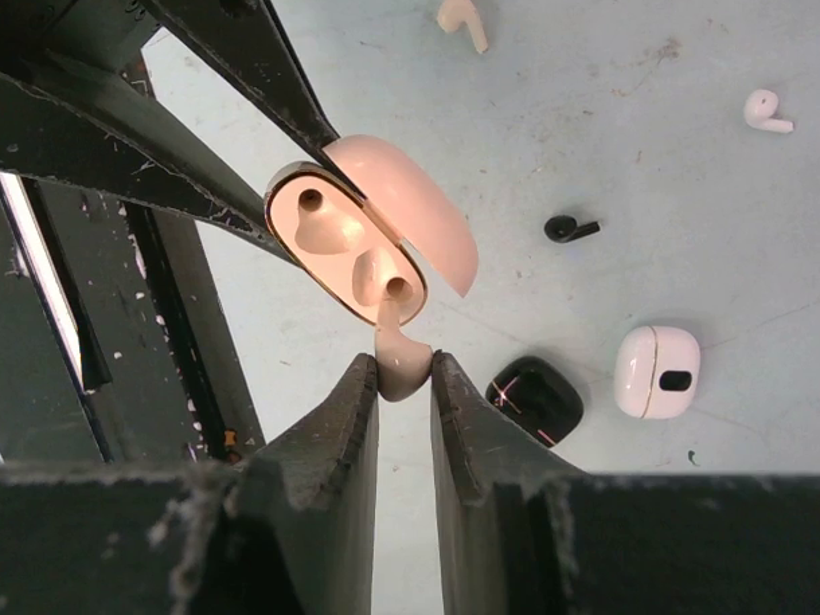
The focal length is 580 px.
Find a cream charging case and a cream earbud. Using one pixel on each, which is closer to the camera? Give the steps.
Cream charging case: pixel (656, 363), depth ≈ 31.6 cm
Cream earbud: pixel (403, 356), depth ≈ 13.6 cm
Comparison: 13.6 < 31.6
Closer: cream earbud
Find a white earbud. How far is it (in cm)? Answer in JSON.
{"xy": [760, 110], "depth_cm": 29.8}
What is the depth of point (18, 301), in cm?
32.0
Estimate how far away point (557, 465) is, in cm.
7.7
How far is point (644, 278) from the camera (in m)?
0.328
